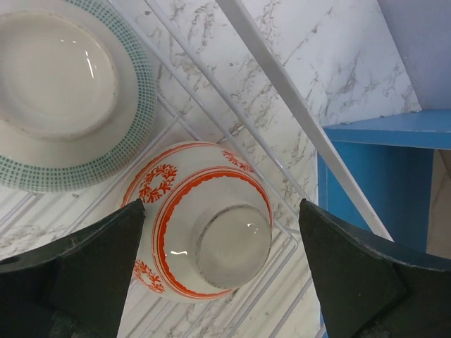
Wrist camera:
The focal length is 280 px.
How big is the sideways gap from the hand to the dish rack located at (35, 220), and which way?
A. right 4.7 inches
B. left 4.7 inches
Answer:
B. left 4.7 inches
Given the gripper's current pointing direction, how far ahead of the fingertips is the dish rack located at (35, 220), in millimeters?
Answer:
9 millimeters.
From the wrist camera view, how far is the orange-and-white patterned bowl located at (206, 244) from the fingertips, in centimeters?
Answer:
2.7 centimeters.
